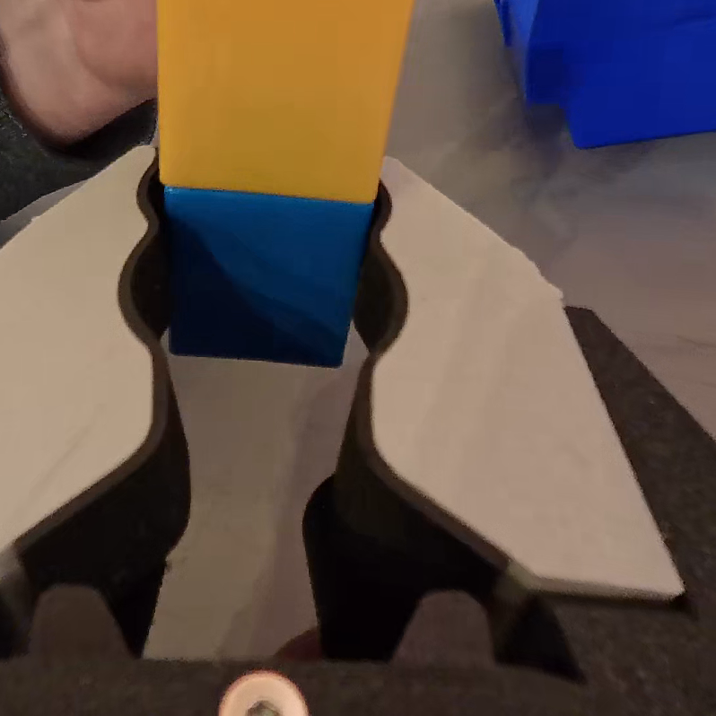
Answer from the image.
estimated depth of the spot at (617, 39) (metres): 0.261
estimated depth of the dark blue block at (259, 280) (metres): 0.117
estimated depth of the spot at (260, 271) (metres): 0.116
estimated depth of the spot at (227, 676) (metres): 0.056
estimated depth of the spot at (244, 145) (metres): 0.098
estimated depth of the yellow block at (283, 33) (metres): 0.086
